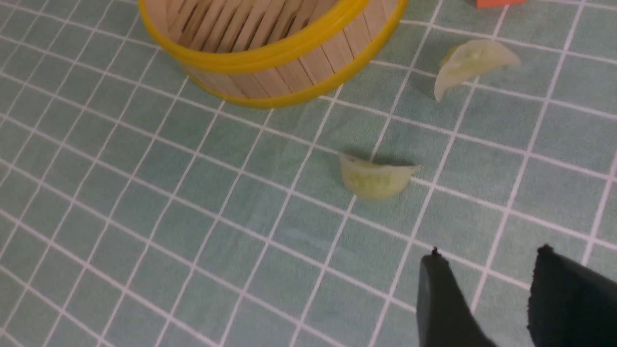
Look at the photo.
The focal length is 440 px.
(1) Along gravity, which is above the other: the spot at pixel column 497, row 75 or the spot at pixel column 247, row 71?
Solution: The spot at pixel column 247, row 71
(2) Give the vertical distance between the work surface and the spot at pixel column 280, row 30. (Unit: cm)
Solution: 3 cm
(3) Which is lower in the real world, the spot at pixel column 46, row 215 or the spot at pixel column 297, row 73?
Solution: The spot at pixel column 46, row 215
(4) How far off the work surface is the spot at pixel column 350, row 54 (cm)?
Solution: 2 cm
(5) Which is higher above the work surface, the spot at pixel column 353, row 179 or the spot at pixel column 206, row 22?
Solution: The spot at pixel column 206, row 22
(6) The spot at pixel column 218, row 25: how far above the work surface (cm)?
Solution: 4 cm
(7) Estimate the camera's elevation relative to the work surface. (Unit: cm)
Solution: 30 cm
